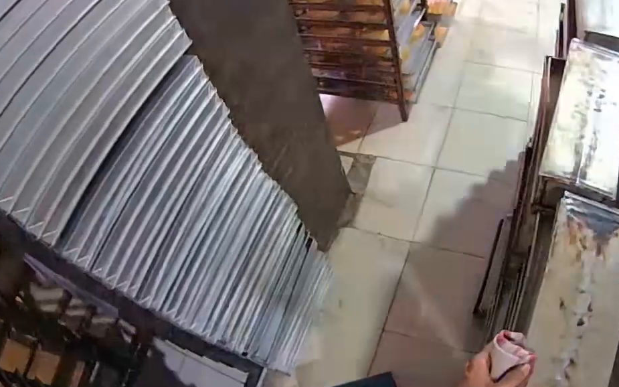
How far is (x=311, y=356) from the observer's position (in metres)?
1.445

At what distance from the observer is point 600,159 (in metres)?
0.579

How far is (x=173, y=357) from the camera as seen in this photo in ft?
5.401

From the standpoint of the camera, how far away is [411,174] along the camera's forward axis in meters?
1.887

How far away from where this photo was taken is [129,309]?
167.0cm

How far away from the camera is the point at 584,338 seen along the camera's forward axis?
1.479ft

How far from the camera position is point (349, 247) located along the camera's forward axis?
172.6 cm

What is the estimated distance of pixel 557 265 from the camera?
0.513 m
